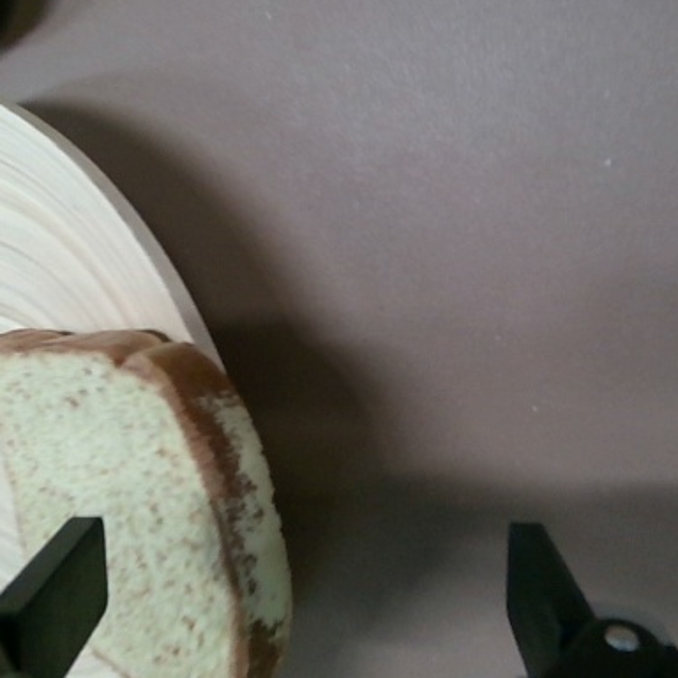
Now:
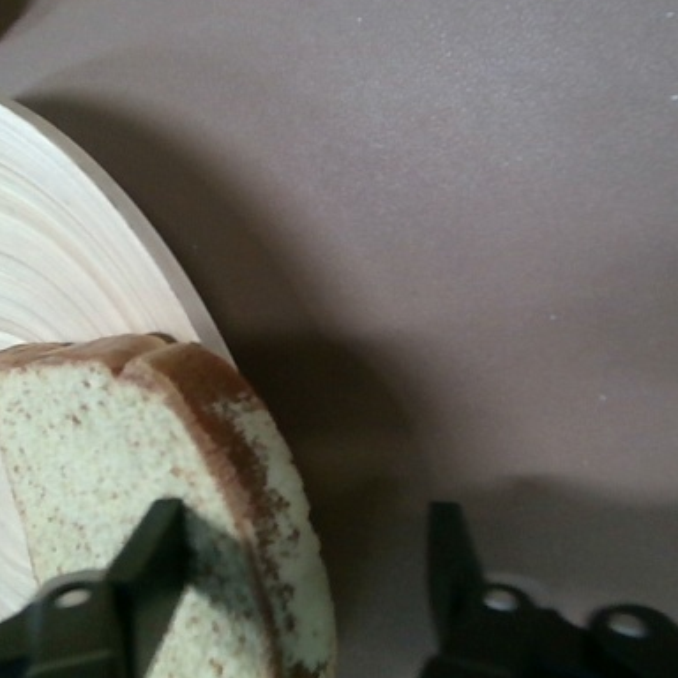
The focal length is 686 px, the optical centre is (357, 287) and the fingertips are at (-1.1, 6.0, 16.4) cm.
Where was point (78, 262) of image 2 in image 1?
[81, 260]
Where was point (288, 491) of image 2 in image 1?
[256, 477]
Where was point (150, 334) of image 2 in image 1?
[146, 331]
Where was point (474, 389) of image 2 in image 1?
[427, 394]
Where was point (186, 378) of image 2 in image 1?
[179, 374]
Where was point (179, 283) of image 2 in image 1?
[175, 287]
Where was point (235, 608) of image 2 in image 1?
[206, 572]
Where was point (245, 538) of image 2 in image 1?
[217, 513]
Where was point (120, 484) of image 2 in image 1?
[110, 461]
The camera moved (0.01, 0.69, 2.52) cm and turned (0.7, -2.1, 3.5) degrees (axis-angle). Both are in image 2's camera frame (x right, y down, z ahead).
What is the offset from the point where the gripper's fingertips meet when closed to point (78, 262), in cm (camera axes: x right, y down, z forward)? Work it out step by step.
Same point in image 1: (81, 260)
Lens distortion: small
Without the rotation = (81, 260) rotated by (-0.7, 2.1, -3.5) degrees = (109, 285)
Disparity in x = 109 - 78 = 31 px
Pixels from centre = 109 - 357 = -248 px
Depth = (focal length * move right - pixels from centre * move ahead) / disparity = (686 * 0.01 - (-248) * 2.52) / 31 = (6.86 - (-624.96)) / 31 = 631.82 / 31 = 20.4 cm
Right of the camera = (x - centre x) * depth / focal length = (78 - 357) * 20.4 / 686 = -8.3 cm
Down from the camera = (y - centre y) * depth / focal length = (262 - 287) * 20.4 / 686 = -0.7 cm
Offset = (right, down, depth) - fingertips = (-8.3, -0.7, 20.4) - (-1.1, 6.0, 16.4) = (-7.2, -6.7, 4.0) cm
Would closing now pinch that exact spot? no
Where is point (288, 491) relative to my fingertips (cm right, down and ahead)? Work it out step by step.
Same point in image 1: (256, 477)
Lens distortion: small
Without the rotation = (256, 477) rotated by (-0.7, 2.1, -3.5) degrees = (293, 490)
Disparity in x = 293 - 288 = 5 px, too small to triangulate
Depth by eye: about 14.9 cm
Right of the camera = (x - centre x) * depth / focal length = (288 - 357) * 14.9 / 686 = -1.5 cm
Down from the camera = (y - centre y) * depth / focal length = (491 - 287) * 14.9 / 686 = 4.4 cm
Offset = (right, down, depth) - fingertips = (-1.5, 4.4, 14.9) - (-1.1, 6.0, 16.4) = (-0.4, -1.6, -1.5) cm
Would closing now pinch that exact spot? maybe
